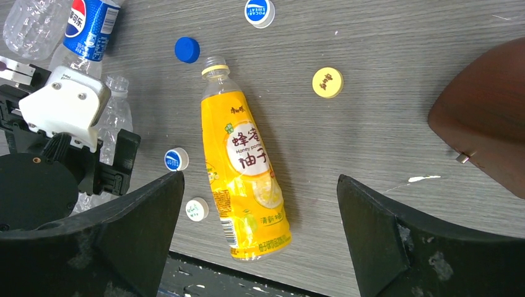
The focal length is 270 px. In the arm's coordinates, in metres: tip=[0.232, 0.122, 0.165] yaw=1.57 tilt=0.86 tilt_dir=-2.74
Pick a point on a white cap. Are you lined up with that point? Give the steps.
White cap: at (197, 210)
Spot straight below the gripper: (319, 150)
Gap right in the image ~ -0.155 m
Gap up in the image ~ -0.085 m
Image right, in the arm's axes = (cos(yaw), sin(yaw)) = (cos(1.57), sin(1.57)) = (0.001, 1.000)
Image up, in the arm's axes = (-sin(yaw), cos(yaw)) = (-1.000, 0.001)
Move = gap right * image right + gap up * image up = -0.155 * (0.001, 1.000) + (-0.085) * (-1.000, 0.001) = (0.085, -0.155) m
Goal = tip + move = (0.232, 0.122) + (0.085, -0.155) = (0.317, -0.033) m
Length of the move = sqrt(0.085**2 + (-0.155)**2) = 0.177 m
Lined up (within 0.02 m)? 0.177 >= 0.02, so no
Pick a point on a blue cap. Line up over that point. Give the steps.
Blue cap: at (186, 46)
Spot straight below the gripper: (319, 150)
Gap right in the image ~ -0.160 m
Gap up in the image ~ 0.121 m
Image right, in the arm's axes = (cos(yaw), sin(yaw)) = (cos(1.57), sin(1.57)) = (0.001, 1.000)
Image up, in the arm's axes = (-sin(yaw), cos(yaw)) = (-1.000, 0.001)
Move = gap right * image right + gap up * image up = -0.160 * (0.001, 1.000) + 0.121 * (-1.000, 0.001) = (-0.121, -0.160) m
Goal = tip + move = (0.232, 0.122) + (-0.121, -0.160) = (0.111, -0.038) m
Length of the move = sqrt((-0.121)**2 + (-0.160)**2) = 0.201 m
Already lined up (within 0.02 m)? 0.201 >= 0.02, so no
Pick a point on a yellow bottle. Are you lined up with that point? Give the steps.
Yellow bottle: at (243, 182)
Spot straight below the gripper: (319, 150)
Gap right in the image ~ -0.063 m
Gap up in the image ~ -0.029 m
Image right, in the arm's axes = (cos(yaw), sin(yaw)) = (cos(1.57), sin(1.57)) = (0.001, 1.000)
Image up, in the arm's axes = (-sin(yaw), cos(yaw)) = (-1.000, 0.001)
Move = gap right * image right + gap up * image up = -0.063 * (0.001, 1.000) + (-0.029) * (-1.000, 0.001) = (0.029, -0.063) m
Goal = tip + move = (0.232, 0.122) + (0.029, -0.063) = (0.261, 0.059) m
Length of the move = sqrt(0.029**2 + (-0.063)**2) = 0.069 m
Lined up (within 0.02 m)? 0.069 >= 0.02, so no
